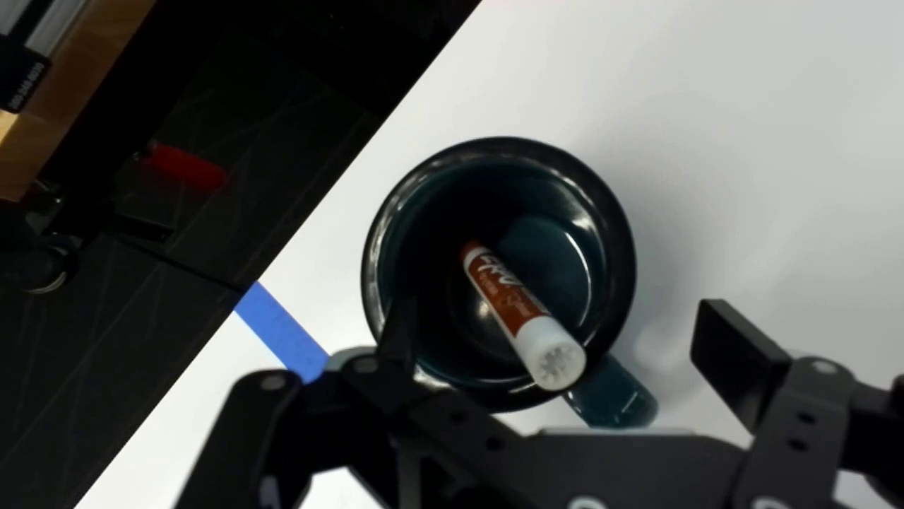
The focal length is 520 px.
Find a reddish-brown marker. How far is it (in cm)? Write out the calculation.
Pixel: (505, 293)
Edge pixels: (502, 330), (537, 298)
Apparent size = sqrt((537 - 502)**2 + (330 - 298)**2) = 47 px
Real size ~ 1.8 cm
Depth = focal length * real size / apparent size = 520 * 1.8 / 47 = 19.9 cm
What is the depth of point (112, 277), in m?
1.421
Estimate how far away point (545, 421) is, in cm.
26.7
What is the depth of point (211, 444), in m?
0.090
